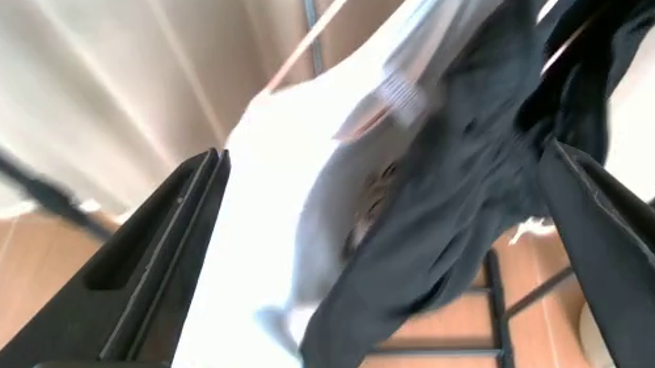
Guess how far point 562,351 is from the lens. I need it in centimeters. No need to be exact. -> Roughly 111 centimeters
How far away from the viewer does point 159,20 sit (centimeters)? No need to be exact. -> Roughly 60 centimeters
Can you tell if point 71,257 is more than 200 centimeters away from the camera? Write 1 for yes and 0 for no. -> 0
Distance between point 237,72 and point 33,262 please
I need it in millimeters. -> Roughly 1029 millimeters
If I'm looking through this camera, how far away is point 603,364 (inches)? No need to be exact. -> Roughly 40 inches
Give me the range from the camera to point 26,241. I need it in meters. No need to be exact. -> Roughly 1.33 meters
